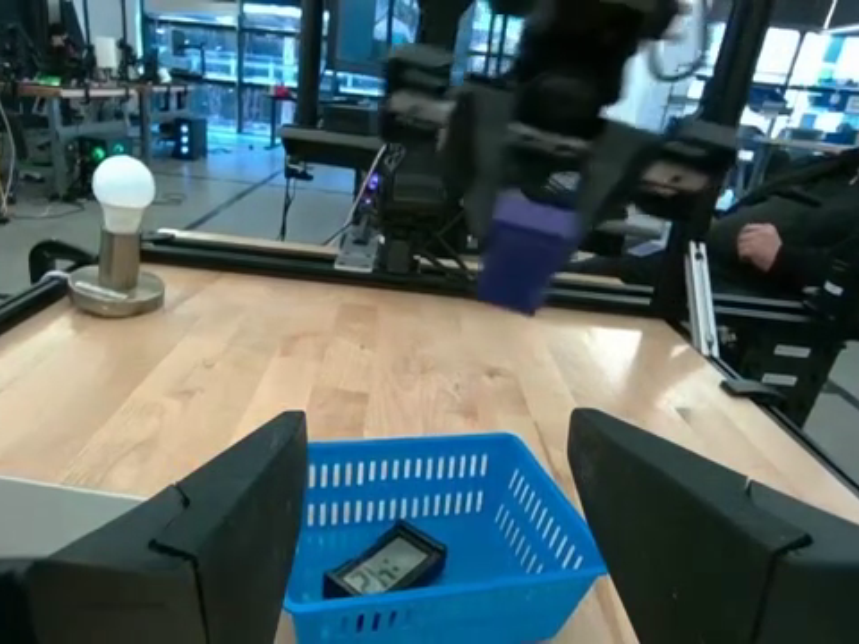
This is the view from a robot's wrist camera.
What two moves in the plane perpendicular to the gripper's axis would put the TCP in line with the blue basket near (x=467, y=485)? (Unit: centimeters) It's 4.2 cm right and 15.7 cm down.
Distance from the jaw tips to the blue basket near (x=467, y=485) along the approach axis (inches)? Still 8.1 in.
